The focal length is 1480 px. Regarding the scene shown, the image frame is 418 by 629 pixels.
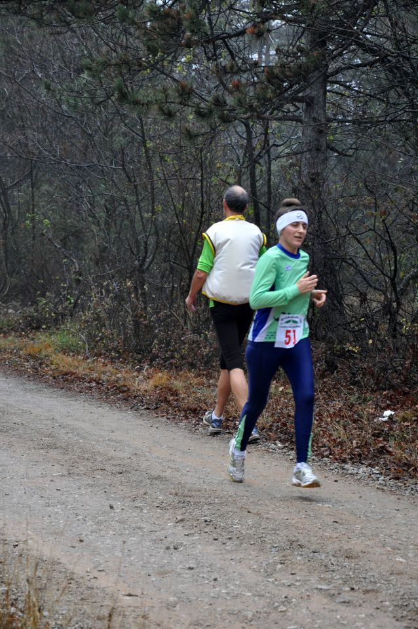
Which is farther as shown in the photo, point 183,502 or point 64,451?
point 64,451

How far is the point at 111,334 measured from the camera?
90.2 feet

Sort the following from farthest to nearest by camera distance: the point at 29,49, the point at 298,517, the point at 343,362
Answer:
1. the point at 29,49
2. the point at 343,362
3. the point at 298,517

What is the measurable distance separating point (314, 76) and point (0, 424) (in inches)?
319

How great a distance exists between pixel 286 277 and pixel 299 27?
882 cm

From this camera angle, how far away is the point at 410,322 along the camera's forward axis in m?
18.9

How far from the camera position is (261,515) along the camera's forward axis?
9.96 metres

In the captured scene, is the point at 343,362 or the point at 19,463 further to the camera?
the point at 343,362

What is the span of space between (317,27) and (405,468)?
770 cm

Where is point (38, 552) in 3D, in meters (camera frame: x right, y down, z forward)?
(-0.96, 1.35, 8.36)

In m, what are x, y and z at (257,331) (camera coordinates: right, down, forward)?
(0.35, 0.12, 10.87)

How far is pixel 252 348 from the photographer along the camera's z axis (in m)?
10.9

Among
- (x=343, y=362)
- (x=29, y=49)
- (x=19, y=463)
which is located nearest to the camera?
(x=19, y=463)

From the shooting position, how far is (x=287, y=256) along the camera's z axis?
35.5 ft

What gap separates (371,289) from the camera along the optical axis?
66.7 feet

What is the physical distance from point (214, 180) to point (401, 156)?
407cm

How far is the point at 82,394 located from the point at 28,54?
52.2 feet

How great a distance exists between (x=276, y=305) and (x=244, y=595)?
3.53m

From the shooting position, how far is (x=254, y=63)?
21.2 metres

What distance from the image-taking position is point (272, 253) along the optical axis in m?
10.7

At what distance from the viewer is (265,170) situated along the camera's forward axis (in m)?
27.7

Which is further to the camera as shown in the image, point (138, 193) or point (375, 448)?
point (138, 193)

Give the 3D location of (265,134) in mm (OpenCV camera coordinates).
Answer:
(950, -3014, 24750)
